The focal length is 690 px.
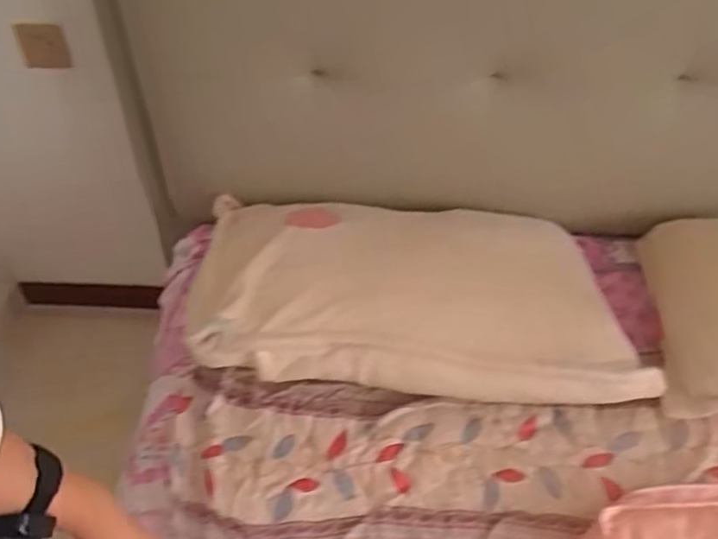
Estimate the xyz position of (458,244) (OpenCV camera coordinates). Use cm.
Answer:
(15.7, -3.9, 110.2)

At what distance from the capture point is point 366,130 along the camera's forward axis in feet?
6.267

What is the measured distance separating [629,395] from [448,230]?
36.0 cm

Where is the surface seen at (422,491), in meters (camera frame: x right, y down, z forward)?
(0.087, 0.306, 0.959)

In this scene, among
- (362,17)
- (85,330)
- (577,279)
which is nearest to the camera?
(577,279)

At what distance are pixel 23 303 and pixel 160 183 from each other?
53.0 cm

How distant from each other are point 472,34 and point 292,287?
908mm

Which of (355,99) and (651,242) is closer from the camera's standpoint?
(651,242)

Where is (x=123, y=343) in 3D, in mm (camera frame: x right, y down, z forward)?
(-619, 194, 1797)

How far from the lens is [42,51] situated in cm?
129.9

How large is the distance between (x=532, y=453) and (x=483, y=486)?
0.297 feet

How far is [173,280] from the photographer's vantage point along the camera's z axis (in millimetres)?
1299

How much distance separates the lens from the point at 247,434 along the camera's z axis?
1.011m

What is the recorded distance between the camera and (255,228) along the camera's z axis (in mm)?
1125

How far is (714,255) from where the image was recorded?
111.2 cm

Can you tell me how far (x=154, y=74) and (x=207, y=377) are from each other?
3.233 ft

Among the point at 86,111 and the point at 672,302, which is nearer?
the point at 672,302

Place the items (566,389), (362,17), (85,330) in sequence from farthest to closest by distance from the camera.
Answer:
(85,330) > (362,17) > (566,389)

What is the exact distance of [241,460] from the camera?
3.249ft

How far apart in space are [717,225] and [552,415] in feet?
1.421

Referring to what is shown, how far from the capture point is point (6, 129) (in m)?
1.907

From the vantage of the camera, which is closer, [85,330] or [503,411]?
[503,411]

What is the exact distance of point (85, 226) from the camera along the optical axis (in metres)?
2.271
